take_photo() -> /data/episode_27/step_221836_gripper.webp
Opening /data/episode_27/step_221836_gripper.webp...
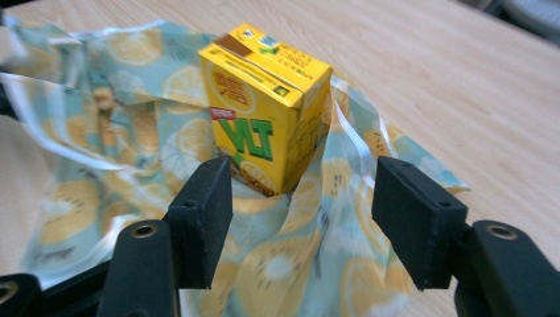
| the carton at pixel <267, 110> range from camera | 148 millimeters |
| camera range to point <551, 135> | 277 millimeters |
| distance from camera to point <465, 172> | 247 millimeters |
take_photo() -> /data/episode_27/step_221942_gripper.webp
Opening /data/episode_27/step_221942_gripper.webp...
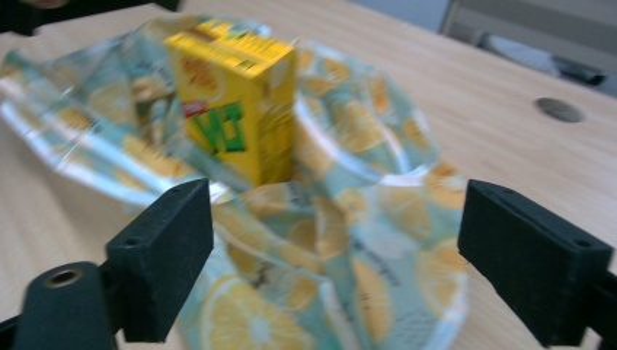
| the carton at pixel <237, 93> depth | 167 millimeters |
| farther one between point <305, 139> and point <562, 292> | Point <305, 139> |
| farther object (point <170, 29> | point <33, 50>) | Point <33, 50> |
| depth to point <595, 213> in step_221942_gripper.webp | 249 millimeters |
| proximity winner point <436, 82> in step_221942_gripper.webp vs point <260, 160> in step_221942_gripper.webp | Point <260, 160> in step_221942_gripper.webp |
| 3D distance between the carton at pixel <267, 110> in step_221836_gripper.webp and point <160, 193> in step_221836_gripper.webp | 106 millimeters |
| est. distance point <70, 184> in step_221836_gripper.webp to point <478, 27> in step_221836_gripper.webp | 494 millimeters |
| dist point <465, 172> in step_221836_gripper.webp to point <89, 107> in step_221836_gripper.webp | 310 millimeters |
